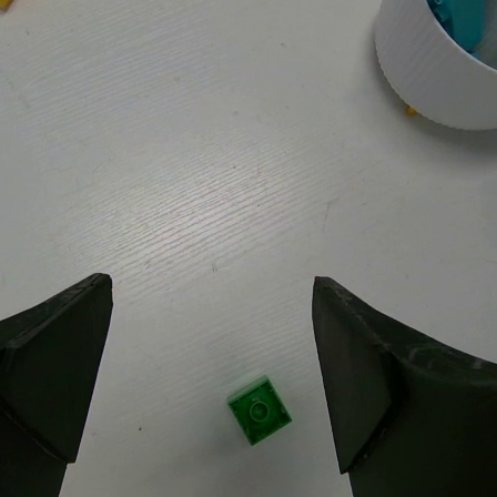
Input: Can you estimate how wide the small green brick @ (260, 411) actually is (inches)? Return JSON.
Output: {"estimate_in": 1.2}
